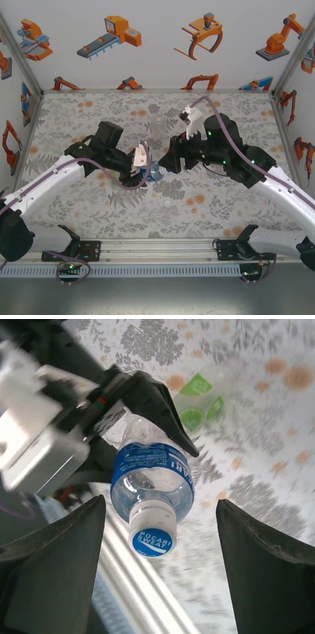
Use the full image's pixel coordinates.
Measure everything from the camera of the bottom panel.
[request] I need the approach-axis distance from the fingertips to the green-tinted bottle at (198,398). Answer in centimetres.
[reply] 26.6 cm.
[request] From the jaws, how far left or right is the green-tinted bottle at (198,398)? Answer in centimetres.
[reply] Right by 5.3 cm.
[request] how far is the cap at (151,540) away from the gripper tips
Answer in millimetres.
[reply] 26 mm.
